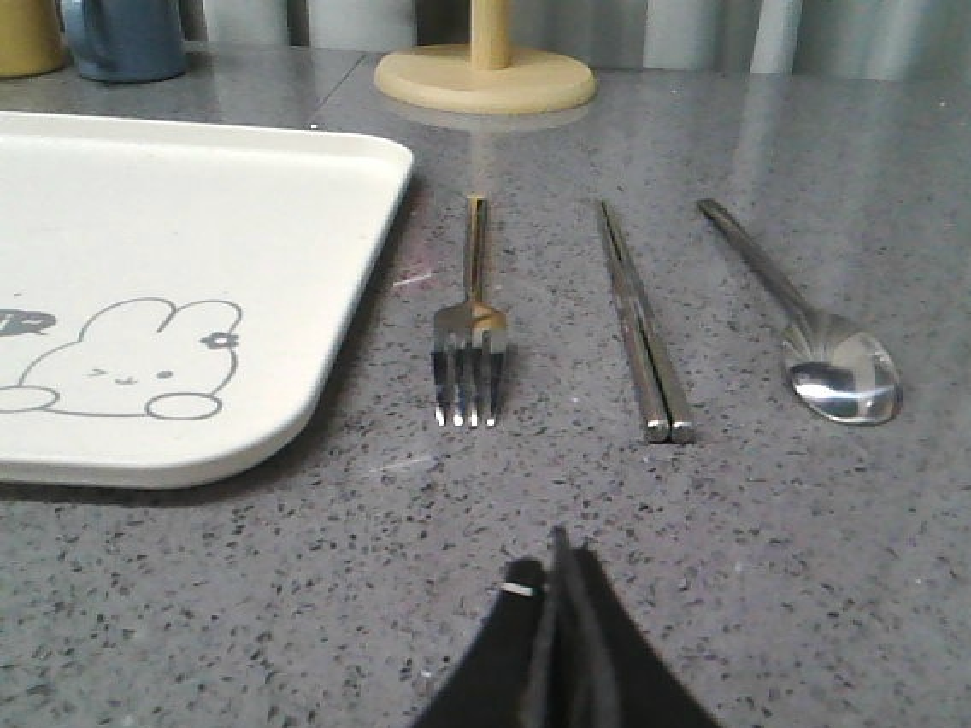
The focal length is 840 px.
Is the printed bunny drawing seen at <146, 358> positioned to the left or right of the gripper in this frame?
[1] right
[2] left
[2] left
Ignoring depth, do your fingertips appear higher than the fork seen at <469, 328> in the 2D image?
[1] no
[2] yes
[1] no
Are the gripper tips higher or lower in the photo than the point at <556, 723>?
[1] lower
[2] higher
[2] higher
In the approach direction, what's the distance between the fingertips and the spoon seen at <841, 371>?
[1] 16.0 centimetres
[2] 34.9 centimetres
[1] 16.0 centimetres
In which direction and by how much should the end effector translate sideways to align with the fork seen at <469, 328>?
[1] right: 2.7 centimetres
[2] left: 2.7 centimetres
[2] left: 2.7 centimetres
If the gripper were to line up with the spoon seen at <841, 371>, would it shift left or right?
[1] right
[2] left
[1] right
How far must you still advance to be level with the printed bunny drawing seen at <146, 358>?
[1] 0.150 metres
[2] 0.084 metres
[1] 0.150 metres
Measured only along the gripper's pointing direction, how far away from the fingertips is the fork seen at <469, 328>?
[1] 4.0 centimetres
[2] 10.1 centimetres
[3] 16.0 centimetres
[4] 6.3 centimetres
[3] 16.0 centimetres
